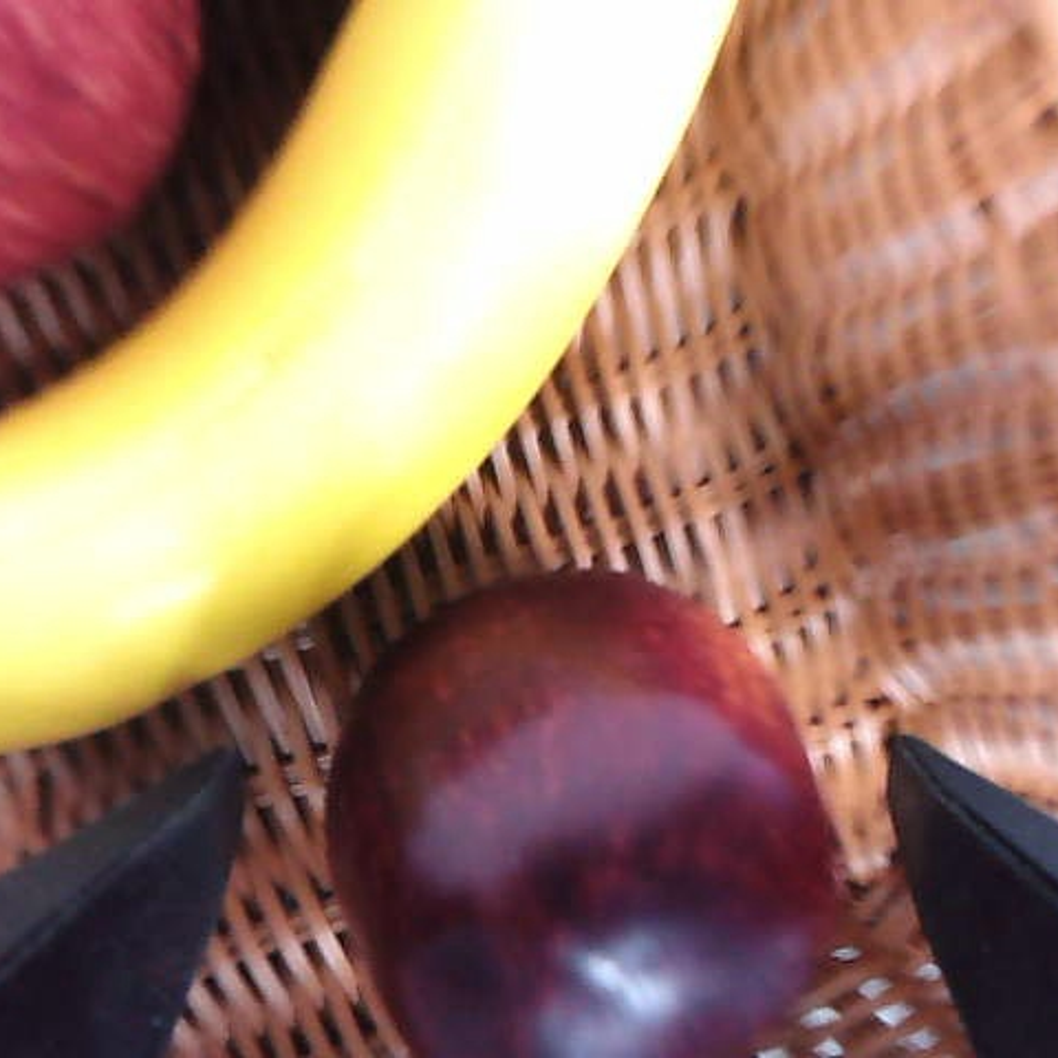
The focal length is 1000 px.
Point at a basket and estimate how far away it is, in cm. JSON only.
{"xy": [948, 444], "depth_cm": 14.1}
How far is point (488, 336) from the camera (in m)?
0.12
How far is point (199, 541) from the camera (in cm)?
11.3
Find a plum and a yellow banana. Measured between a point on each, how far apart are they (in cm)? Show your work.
Plum: pixel (587, 816), depth ~ 10.7 cm
Yellow banana: pixel (270, 419), depth ~ 11.4 cm
Gap across the image ~ 5.6 cm
Depth gap = 11.4 - 10.7 = 0.7 cm
Distance = sqrt(gap across the image**2 + depth gap**2) = sqrt(5.6**2 + 0.7**2) = 5.6 cm
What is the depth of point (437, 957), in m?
0.11
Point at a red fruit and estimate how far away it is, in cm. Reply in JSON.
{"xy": [3, 122], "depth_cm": 10.0}
